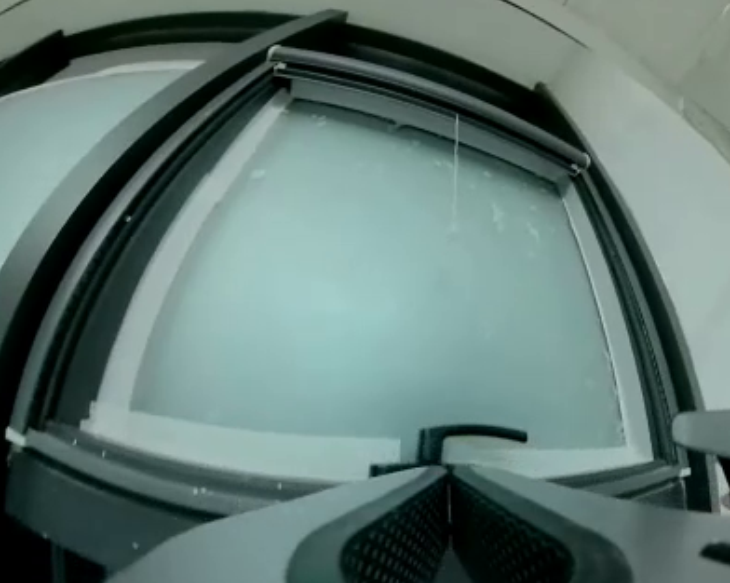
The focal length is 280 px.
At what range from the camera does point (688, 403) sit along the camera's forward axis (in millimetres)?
227

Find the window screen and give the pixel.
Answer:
[429,94]

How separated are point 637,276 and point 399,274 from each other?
18.52 inches

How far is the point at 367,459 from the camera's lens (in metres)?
0.257

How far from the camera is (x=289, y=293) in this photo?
0.365m

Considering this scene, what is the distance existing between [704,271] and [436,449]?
55.2 centimetres

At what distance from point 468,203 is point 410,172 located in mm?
129

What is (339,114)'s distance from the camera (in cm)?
62.6

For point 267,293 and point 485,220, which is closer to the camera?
point 267,293

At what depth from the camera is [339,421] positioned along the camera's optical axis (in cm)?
28.7

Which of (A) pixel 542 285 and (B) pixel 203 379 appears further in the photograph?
(A) pixel 542 285

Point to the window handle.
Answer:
(475,433)

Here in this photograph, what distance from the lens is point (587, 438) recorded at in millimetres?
291

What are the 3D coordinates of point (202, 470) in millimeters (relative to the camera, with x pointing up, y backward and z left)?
(-140, -203, 145)

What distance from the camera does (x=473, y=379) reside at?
32.9 cm

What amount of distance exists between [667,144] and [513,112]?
849 mm

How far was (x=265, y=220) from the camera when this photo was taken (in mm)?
424

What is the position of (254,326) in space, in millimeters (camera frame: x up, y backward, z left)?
(-39, -335, 131)
